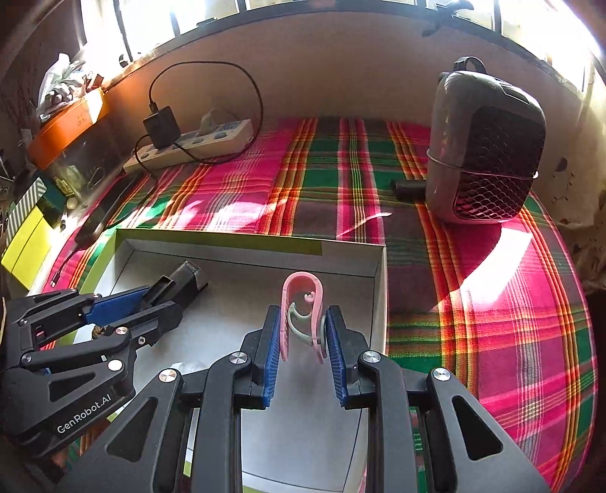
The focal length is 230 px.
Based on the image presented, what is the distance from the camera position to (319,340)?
0.113 meters

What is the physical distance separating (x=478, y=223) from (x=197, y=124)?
1.599ft

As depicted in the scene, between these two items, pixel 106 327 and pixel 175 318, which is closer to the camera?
pixel 106 327

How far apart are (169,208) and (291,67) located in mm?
285

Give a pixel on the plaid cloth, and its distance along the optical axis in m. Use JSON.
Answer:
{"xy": [492, 303], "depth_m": 0.129}

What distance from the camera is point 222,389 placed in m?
0.062

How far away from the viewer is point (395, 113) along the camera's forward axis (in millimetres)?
315

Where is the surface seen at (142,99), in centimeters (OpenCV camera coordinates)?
(-34.1, -33.3, 33.0)

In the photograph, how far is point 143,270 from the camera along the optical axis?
0.606 ft

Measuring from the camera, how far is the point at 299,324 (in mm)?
119

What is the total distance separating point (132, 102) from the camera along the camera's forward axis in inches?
13.10

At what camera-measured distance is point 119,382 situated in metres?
0.062

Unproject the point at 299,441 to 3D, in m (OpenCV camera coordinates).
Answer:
(-0.001, 0.104, 0.099)

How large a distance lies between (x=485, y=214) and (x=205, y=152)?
13.70 inches

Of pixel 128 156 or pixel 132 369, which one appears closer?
pixel 132 369

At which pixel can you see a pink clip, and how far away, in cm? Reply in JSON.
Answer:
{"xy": [300, 303], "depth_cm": 12.8}

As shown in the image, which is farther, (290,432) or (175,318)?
(175,318)

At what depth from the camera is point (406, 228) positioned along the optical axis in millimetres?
182

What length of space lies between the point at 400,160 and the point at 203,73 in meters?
0.367

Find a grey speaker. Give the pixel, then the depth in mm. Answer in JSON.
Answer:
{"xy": [484, 148], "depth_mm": 110}
